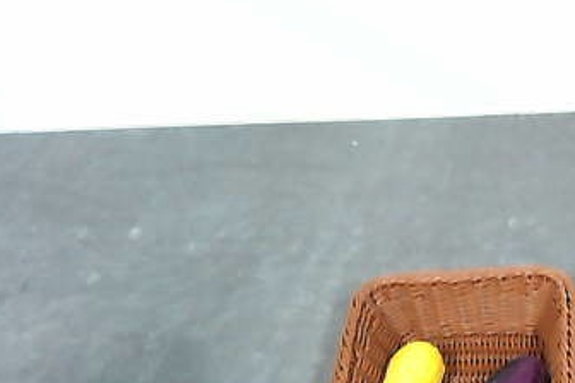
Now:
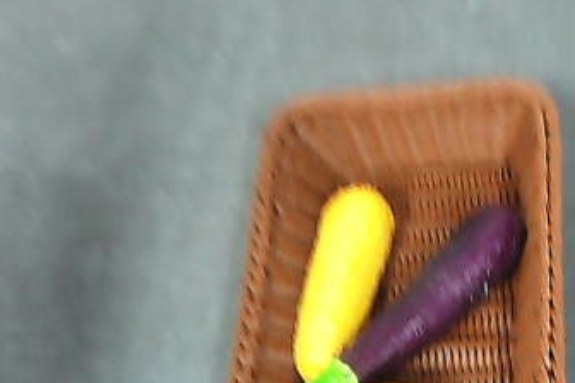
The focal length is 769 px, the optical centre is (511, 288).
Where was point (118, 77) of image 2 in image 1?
[232, 268]
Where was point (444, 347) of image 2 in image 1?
out of view
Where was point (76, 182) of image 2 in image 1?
[188, 341]
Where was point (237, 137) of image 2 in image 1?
[321, 312]
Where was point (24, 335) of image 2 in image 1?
out of view
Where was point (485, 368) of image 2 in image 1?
out of view
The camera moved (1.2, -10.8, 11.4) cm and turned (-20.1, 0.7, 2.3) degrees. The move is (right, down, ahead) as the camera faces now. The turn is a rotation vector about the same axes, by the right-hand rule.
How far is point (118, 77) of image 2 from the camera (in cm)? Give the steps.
In image 1: (232, 268)
Lens distortion: small
With the camera's turn undone = (232, 268) rotated by (20.1, -0.7, -2.3) degrees = (194, -4)
Parallax in y = -4 - 77 = -81 px
Pixels from centre = -4 - 288 = -292 px
Depth = (focal length * move down - pixels from centre * move ahead) / parallax = (769 * (-10.8) - (-292) * 11.4) / (-81) = (-8305.2 - (-3328.8)) / (-81) = -4976.4 / (-81) = 61.4 cm
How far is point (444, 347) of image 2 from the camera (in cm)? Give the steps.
In image 1: out of view, so can't triangulate
Depth ~ 49.2 cm
